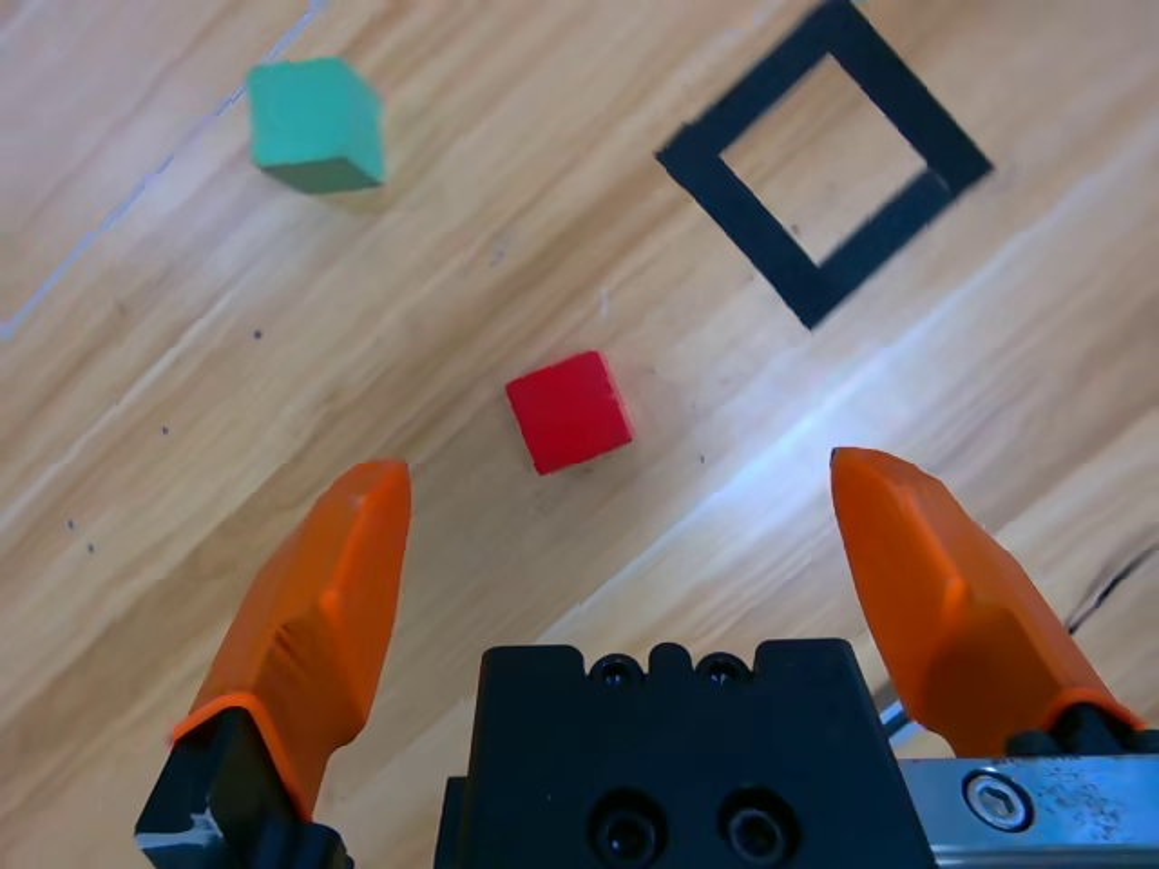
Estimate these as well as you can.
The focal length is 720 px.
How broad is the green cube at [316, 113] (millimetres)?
53 millimetres
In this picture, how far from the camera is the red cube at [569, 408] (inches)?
11.1 inches
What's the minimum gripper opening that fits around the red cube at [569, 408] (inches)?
1.6 inches
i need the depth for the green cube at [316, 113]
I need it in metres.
0.283 metres
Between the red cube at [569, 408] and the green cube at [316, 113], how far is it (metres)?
0.156 metres
